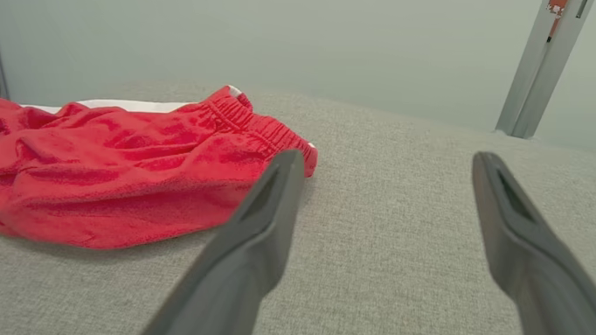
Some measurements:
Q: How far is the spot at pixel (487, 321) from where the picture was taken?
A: Roughly 23.2 cm.
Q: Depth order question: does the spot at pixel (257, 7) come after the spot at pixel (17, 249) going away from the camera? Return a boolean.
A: True
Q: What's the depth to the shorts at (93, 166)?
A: Roughly 25.6 cm.
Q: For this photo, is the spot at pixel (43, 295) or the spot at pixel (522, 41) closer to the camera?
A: The spot at pixel (43, 295).
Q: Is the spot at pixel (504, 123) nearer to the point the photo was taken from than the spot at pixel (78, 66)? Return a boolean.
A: True
